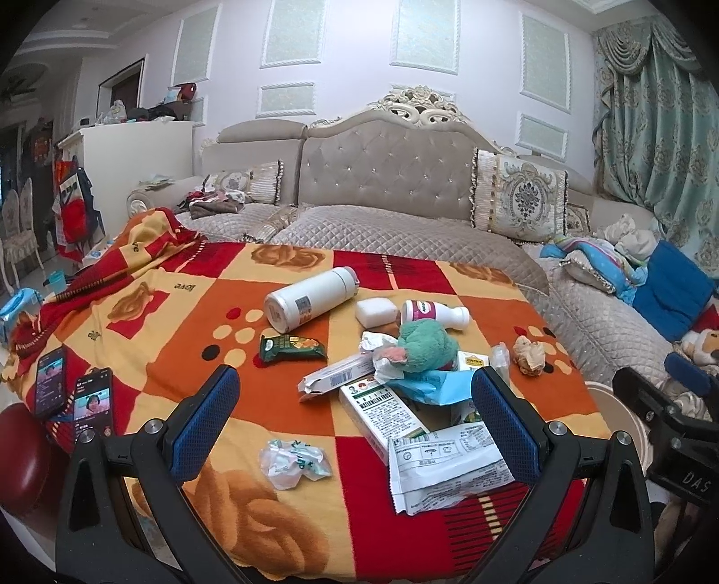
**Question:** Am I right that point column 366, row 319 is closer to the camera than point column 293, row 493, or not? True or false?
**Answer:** false

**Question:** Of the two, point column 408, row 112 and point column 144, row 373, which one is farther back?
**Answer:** Looking at point column 408, row 112 and point column 144, row 373, the one further back is point column 408, row 112.

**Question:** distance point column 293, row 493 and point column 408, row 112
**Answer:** A straight line from point column 293, row 493 to point column 408, row 112 would be 78.4 in long.

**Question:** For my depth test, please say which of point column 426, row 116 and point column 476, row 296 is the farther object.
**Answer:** Comparing point column 426, row 116 with point column 476, row 296, the object at greater depth is point column 426, row 116.

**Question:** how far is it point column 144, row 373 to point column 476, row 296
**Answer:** A string stretched from point column 144, row 373 to point column 476, row 296 would measure 24.6 in.

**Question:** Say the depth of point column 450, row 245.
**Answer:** As far as I can tell, point column 450, row 245 is 47.5 in from the camera.

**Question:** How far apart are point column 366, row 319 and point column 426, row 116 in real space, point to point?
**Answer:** The distance separating point column 366, row 319 and point column 426, row 116 is roughly 67.8 in.

